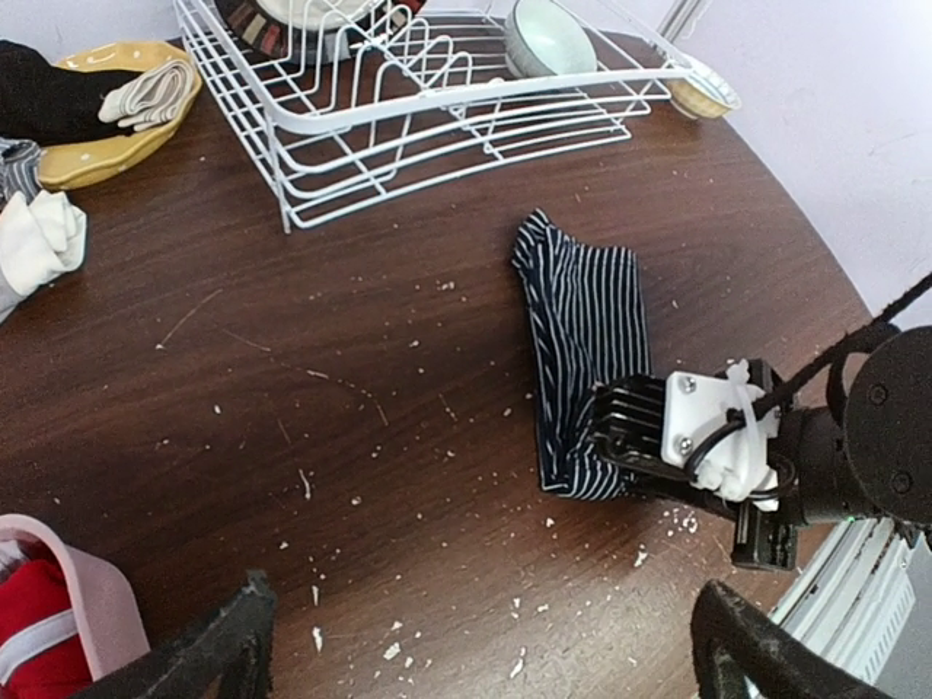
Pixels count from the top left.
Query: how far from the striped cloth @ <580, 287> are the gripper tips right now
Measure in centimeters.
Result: about 27.9 cm
